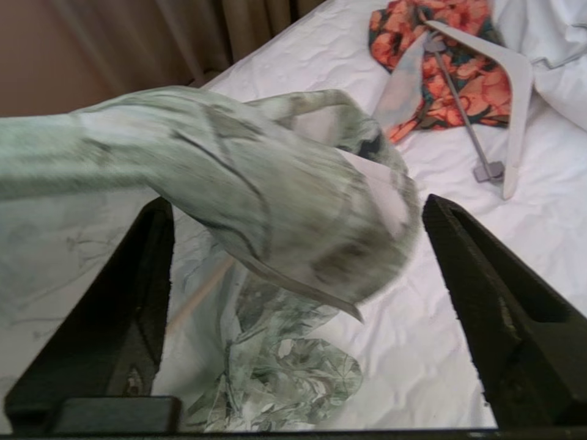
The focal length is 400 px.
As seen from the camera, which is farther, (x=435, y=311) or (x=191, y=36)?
(x=191, y=36)

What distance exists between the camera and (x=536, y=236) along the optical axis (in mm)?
687

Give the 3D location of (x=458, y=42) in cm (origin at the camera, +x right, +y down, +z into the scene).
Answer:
(34.9, -37.9, 84.9)

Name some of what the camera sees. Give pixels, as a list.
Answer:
- thick white hanger (516, 91)

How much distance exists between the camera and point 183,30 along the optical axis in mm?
1651

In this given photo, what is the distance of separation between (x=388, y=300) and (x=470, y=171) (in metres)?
0.30

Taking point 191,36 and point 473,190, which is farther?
point 191,36

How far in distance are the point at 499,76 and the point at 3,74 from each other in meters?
1.57

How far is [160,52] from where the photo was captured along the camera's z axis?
5.594 ft

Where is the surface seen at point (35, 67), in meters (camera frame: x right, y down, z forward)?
(-0.964, -0.570, 1.400)

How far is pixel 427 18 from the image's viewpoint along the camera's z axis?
90.0cm

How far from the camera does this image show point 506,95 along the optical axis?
78.2 cm

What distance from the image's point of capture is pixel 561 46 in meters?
0.72

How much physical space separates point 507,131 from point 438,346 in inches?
17.64

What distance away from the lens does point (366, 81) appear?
901 mm

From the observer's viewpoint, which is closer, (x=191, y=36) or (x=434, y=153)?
(x=434, y=153)

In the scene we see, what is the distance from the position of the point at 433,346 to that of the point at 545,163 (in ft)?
1.34

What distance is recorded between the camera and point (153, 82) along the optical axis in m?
1.78
